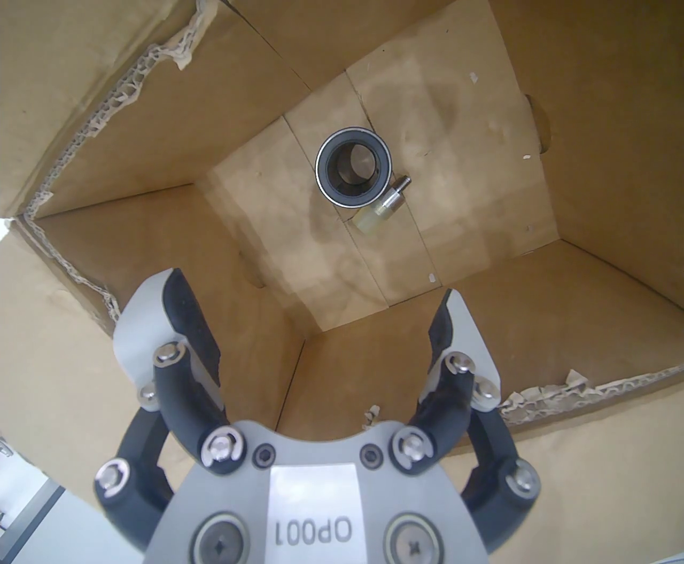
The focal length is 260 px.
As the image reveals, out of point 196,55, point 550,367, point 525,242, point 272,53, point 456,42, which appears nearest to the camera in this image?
point 196,55

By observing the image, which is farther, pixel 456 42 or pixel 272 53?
pixel 456 42

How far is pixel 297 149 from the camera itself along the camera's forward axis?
0.755ft

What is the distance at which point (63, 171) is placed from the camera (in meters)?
0.105

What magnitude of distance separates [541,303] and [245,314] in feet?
0.817

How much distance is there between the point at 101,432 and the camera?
6.18 inches

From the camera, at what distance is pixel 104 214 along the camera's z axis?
0.161 metres

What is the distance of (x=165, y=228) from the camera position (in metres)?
0.203

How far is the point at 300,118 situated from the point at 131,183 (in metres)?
0.142

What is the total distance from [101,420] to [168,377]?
14.9cm

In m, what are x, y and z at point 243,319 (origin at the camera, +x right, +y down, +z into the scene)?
(-0.077, 0.039, 0.241)

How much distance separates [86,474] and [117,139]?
0.222 m

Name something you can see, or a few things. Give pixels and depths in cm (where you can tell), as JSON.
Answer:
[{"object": "box", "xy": [533, 266], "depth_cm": 22.1}, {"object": "ring", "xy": [326, 177]}, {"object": "small metal pin", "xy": [386, 206], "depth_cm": 22.1}]

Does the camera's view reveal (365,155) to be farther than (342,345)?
No

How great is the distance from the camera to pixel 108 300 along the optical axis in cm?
14.5

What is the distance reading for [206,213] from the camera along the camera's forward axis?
253 mm

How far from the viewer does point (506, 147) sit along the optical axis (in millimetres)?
206

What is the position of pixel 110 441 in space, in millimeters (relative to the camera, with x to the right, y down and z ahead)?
(-143, 109, 159)
